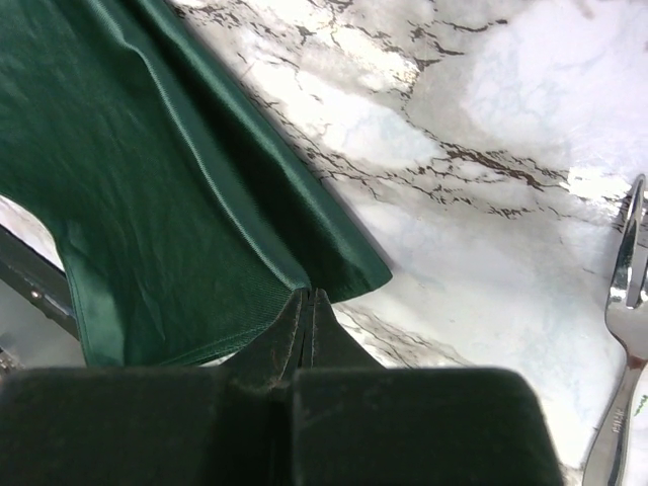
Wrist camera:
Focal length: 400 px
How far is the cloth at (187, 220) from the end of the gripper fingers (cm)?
It measures 9.1 cm.
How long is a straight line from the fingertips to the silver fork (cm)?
The silver fork is 10.4 cm away.
